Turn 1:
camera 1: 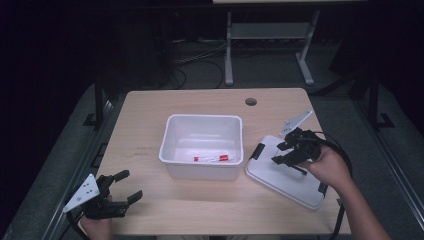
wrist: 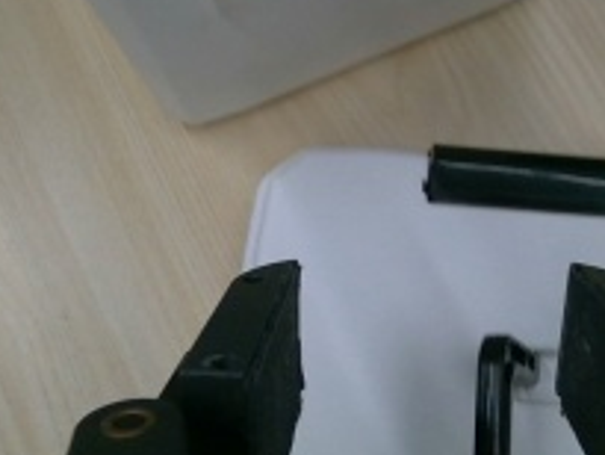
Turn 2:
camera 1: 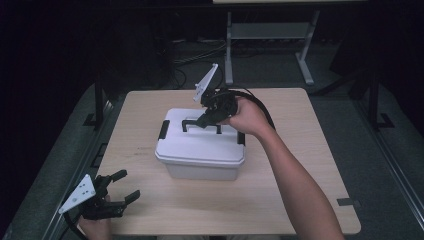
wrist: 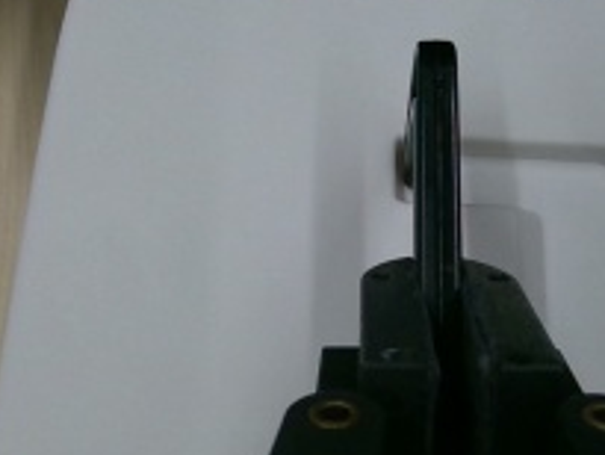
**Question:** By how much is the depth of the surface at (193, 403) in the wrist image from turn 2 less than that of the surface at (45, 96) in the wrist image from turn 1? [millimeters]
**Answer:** 135 mm.

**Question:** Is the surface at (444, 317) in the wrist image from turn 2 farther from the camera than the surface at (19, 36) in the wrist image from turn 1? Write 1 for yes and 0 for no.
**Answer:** 0

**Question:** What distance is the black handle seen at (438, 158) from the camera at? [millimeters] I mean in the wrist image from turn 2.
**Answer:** 102 mm.

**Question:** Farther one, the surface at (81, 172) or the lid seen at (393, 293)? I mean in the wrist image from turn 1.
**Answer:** The surface at (81, 172).

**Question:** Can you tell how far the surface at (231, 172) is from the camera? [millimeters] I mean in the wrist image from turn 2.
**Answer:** 141 mm.

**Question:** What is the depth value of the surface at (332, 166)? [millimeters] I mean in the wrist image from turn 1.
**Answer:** 208 mm.

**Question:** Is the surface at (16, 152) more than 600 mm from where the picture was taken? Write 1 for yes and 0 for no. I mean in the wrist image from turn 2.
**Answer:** 0

